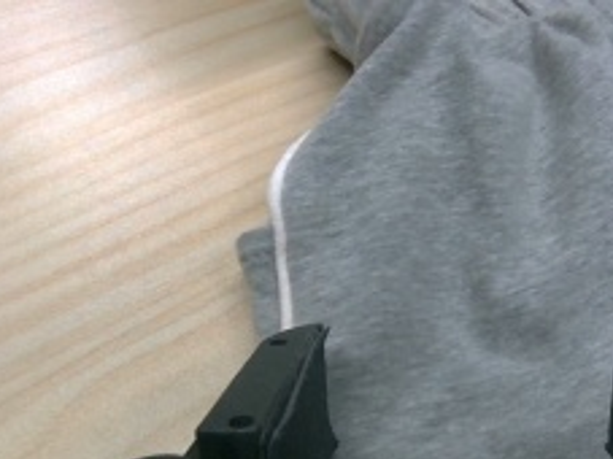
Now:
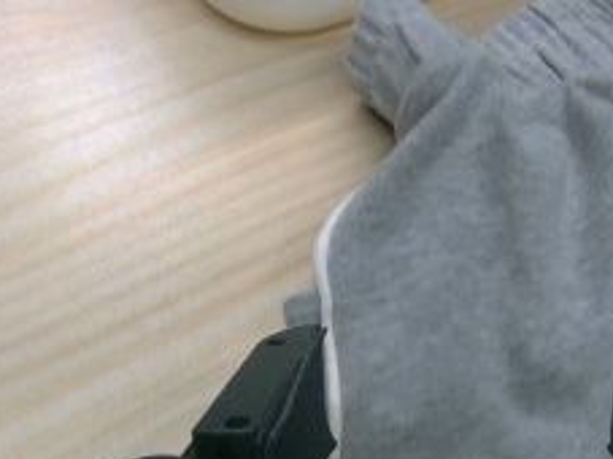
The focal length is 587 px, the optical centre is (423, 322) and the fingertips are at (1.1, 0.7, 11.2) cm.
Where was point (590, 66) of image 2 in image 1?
[559, 4]
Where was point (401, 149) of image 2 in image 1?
[356, 78]
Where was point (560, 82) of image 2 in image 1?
[527, 18]
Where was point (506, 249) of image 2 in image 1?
[467, 182]
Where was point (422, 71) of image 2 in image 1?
[379, 1]
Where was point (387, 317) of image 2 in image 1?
[342, 250]
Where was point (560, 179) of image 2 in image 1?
[524, 113]
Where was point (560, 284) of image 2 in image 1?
[525, 221]
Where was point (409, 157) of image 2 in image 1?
[365, 87]
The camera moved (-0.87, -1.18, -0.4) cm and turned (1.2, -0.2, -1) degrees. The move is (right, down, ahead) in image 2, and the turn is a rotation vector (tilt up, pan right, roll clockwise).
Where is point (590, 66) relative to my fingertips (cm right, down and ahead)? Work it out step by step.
In image 1: (559, 4)
Lens distortion: small
Corrected for the turn = (559, 4) rotated by (-1.2, 0.2, 1) degrees = (565, 22)
Shift in y = 22 - 66 = -44 px
Pixels from centre = 22 - 322 = -300 px
Depth = (focal length · move down - pixels from centre · move ahead) / shift = (587 · (-1.18) - (-300) · (-0.4)) / (-44) = (-692.66 - 120) / (-44) = -812.66 / (-44) = 18.5 cm
Right of the camera = (x - centre x) · depth / focal length = (590 - 423) · 18.5 / 587 = 5.3 cm
Down from the camera = (y - centre y) · depth / focal length = (66 - 322) · 18.5 / 587 = -8.1 cm
Offset = (right, down, depth) - fingertips = (5.3, -8.1, 18.5) - (1.1, 0.7, 11.2) = (4.2, -8.8, 7.3) cm
Is that point where the fingertips would close? no
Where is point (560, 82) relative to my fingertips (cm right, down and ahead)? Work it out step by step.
In image 1: (527, 18)
Lens distortion: small
Corrected for the turn = (527, 18) rotated by (-1.2, 0.2, 1) degrees = (533, 35)
Shift in y = 35 - 82 = -47 px
Pixels from centre = 35 - 322 = -287 px
Depth = (focal length · move down - pixels from centre · move ahead) / shift = (587 · (-1.18) - (-287) · (-0.4)) / (-47) = (-692.66 - 114.8) / (-47) = -807.46 / (-47) = 17.2 cm
Right of the camera = (x - centre x) · depth / focal length = (560 - 423) · 17.2 / 587 = 4.0 cm
Down from the camera = (y - centre y) · depth / focal length = (82 - 322) · 17.2 / 587 = -7.0 cm
Offset = (right, down, depth) - fingertips = (4.0, -7.0, 17.2) - (1.1, 0.7, 11.2) = (2.9, -7.7, 6.0) cm
Is that point where the fingertips would close? no
